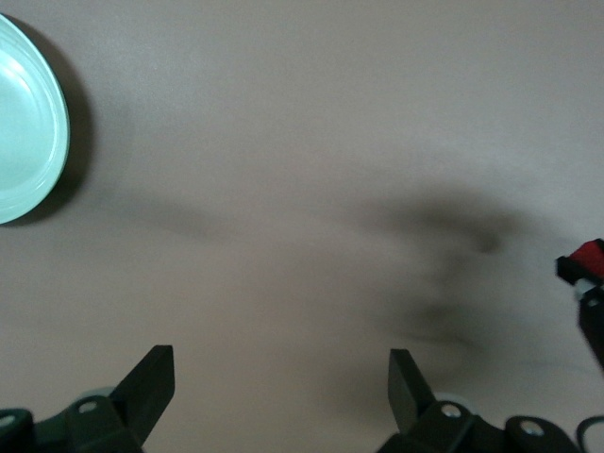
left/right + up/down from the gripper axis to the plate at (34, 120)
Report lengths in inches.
Left: 9.4 in, then up: 5.8 in
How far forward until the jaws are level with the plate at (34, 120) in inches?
7.1 in
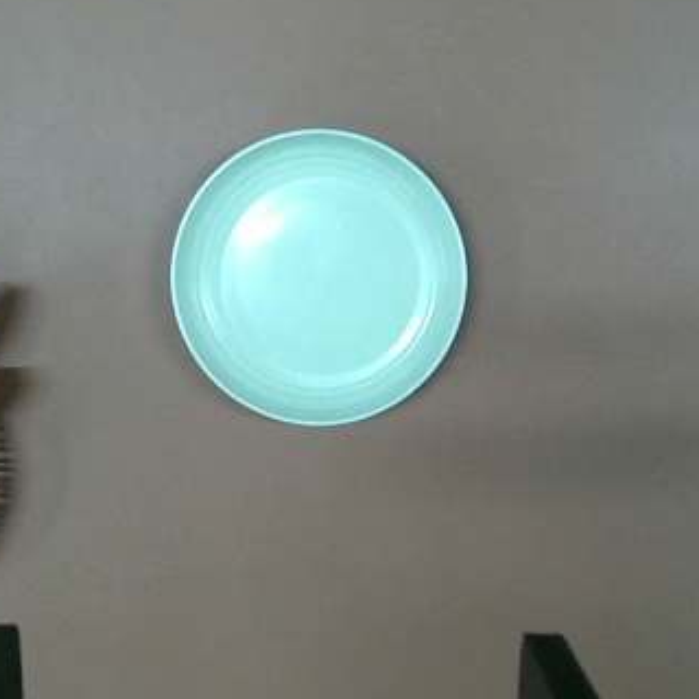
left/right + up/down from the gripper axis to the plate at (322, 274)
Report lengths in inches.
Right: 0.3 in, then up: 3.3 in
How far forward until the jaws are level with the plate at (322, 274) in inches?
16.9 in
